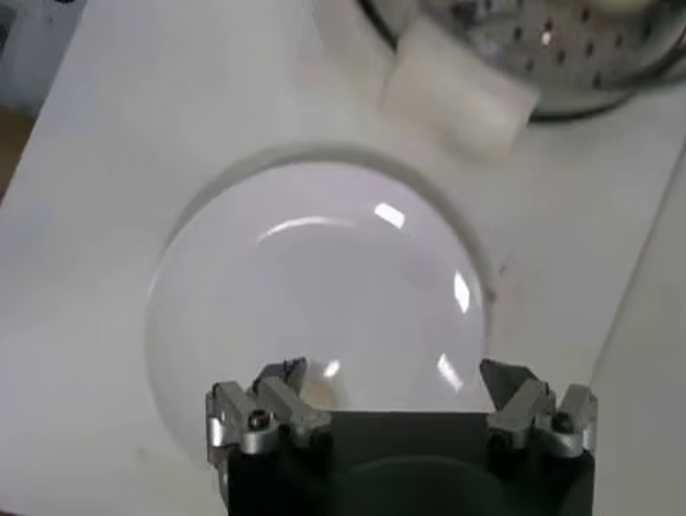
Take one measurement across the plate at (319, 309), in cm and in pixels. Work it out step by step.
Actual size ~ 31.8 cm
Edge pixels: (147, 320), (475, 274)
Size in pixels = sqrt((475 - 147)**2 + (320 - 274)**2) = 331 px
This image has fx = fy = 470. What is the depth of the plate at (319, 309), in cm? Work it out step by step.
Distance = focal length * actual size / size in pixels = 470 * 31.8 / 331 = 45.2 cm
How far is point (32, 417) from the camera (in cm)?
40.4
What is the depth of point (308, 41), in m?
0.436
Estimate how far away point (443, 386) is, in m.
0.481
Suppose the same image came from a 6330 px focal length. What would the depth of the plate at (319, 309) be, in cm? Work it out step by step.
Distance = focal length * actual size / size in pixels = 6330 * 31.8 / 331 = 608.1 cm
